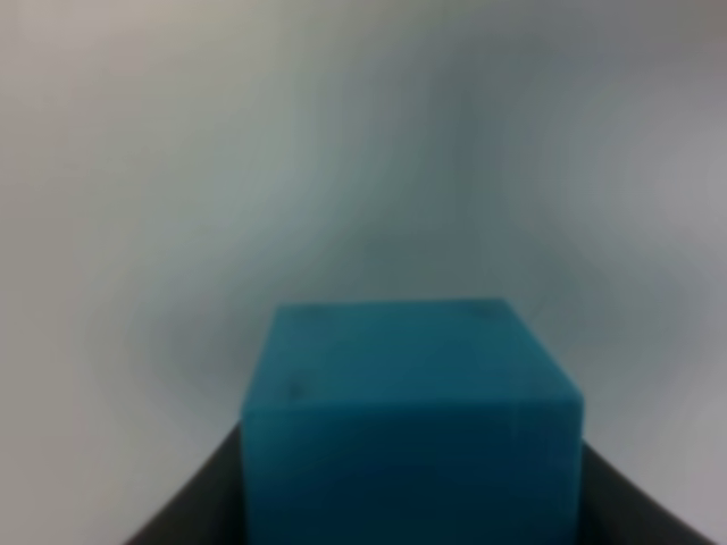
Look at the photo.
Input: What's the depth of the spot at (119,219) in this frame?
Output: 15.8 centimetres
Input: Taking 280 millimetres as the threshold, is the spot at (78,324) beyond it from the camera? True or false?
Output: False
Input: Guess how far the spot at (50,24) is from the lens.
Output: 14.1 centimetres
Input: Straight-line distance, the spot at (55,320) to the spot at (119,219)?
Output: 3.1 centimetres
